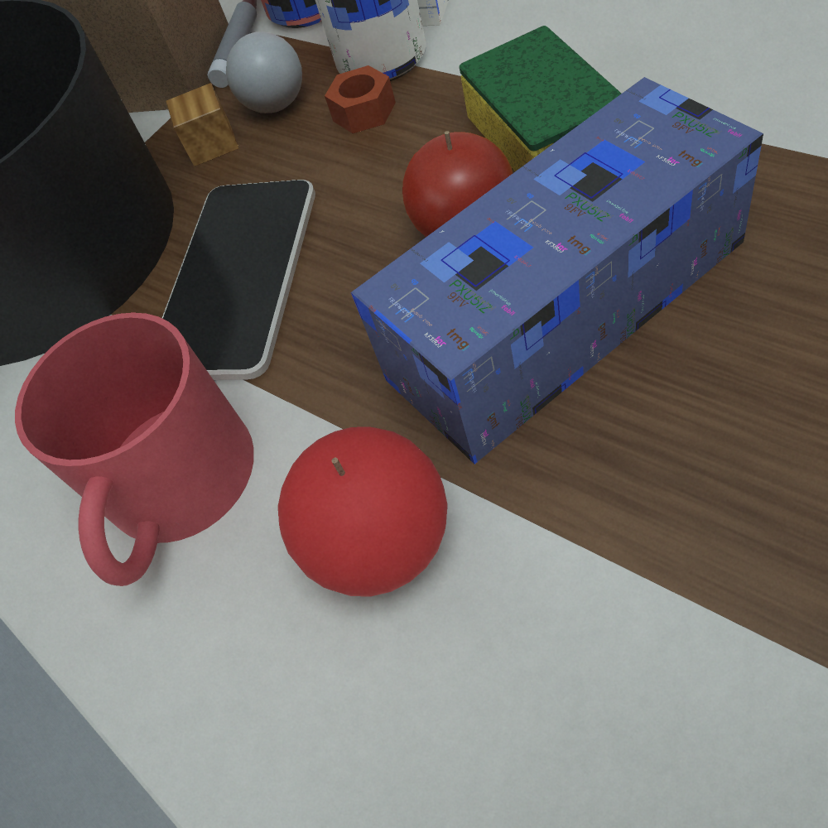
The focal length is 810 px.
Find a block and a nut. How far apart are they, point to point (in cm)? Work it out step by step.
Block: at (201, 124), depth: about 53.5 cm
Nut: at (363, 107), depth: about 52.7 cm
Offset in the image plane: about 10.7 cm
Depth offset = 53.5 - 52.7 = 0.8 cm
Distance = sqrt(offset in the image plane^2 + depth offset^2) = sqrt(10.7^2 + 0.8^2) = 10.7 cm
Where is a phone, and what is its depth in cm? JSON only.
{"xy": [240, 275], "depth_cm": 47.7}
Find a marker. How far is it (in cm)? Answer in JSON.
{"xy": [230, 36], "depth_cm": 60.9}
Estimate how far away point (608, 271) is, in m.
0.354
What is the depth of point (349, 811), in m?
0.313
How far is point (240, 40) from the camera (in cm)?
53.9
